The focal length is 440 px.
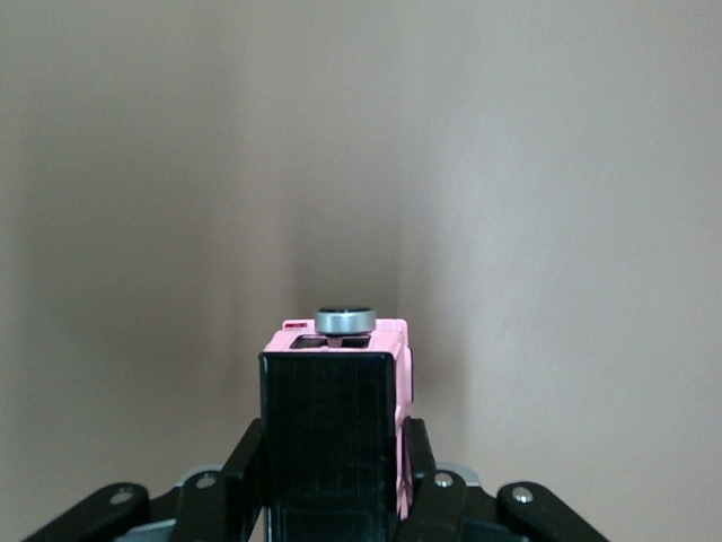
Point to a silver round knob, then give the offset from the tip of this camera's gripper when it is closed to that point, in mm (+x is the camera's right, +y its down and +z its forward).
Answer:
[343, 320], offset (4, -48, -24)

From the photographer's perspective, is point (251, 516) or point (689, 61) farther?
point (689, 61)

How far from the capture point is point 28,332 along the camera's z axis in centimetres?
23.3

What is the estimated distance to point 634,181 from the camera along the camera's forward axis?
0.638 feet

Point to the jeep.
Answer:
(339, 378)

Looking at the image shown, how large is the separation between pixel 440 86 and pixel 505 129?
3.7 cm

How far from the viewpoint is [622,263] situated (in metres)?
0.20

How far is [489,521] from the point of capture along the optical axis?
10.4 centimetres

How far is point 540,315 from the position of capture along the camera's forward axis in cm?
20.1

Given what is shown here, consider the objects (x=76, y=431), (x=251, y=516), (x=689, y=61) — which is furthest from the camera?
(x=76, y=431)

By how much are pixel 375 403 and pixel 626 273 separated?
0.14 m

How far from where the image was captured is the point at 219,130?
0.715ft

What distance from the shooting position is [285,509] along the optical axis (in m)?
0.13

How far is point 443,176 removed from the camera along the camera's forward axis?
0.671 ft

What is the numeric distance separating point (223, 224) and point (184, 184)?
0.03 meters

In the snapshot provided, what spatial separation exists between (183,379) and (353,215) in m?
0.12

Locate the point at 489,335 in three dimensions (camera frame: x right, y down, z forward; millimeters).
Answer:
(58, 28, 203)

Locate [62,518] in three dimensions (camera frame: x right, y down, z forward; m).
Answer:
(-0.070, 0.056, 0.101)

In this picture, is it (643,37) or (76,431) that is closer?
(643,37)
